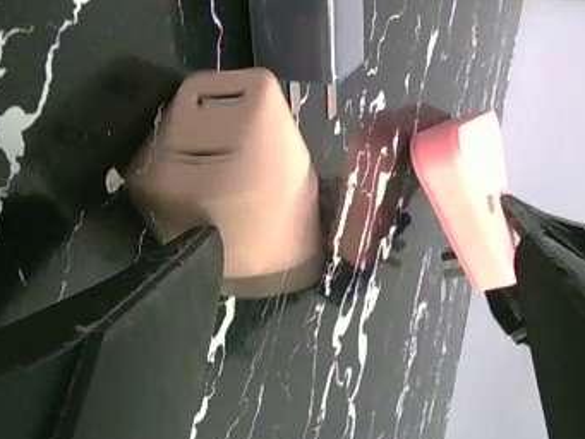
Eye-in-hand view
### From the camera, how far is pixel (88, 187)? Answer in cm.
It's roughly 14.7 cm from the lens.

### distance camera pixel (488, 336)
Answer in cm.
74.9 cm, roughly.

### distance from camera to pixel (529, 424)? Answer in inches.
Depth: 28.5 in.

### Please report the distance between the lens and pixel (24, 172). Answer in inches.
5.1 in.

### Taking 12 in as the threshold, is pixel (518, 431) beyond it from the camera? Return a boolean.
true

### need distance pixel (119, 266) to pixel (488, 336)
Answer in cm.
My estimate is 65.5 cm.

